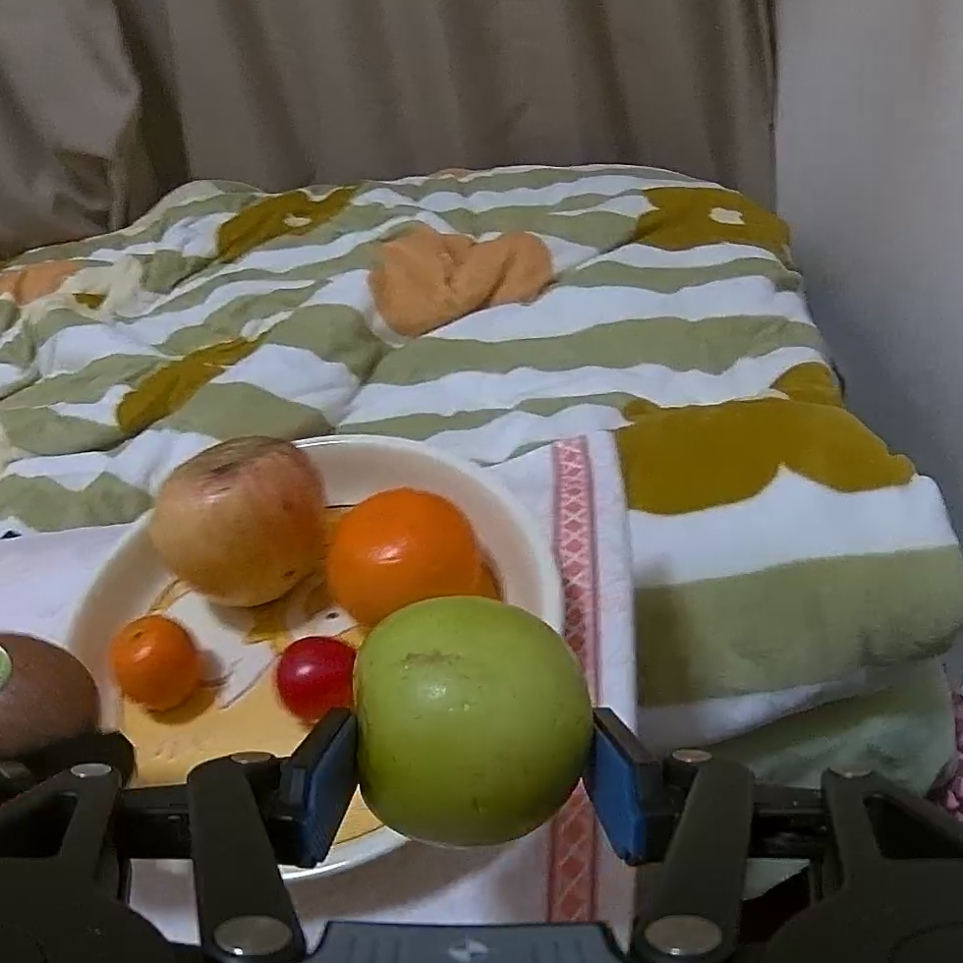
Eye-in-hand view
If someone pokes the left side of the green fruit located at (474, 706) from the camera's perspective, does it slide farther or closer with respect to the cherry tomato located at (315, 665)? farther
Which direction of camera yaw, left or right, would take the cherry tomato located at (315, 665) farther from the middle of the image? right
In a depth map coloured red for near and blue for far, would the green fruit located at (474, 706) be redder than the cherry tomato located at (315, 665)? yes
With only the camera's flash as light, would the green fruit located at (474, 706) receive more flash light than the cherry tomato located at (315, 665)? yes
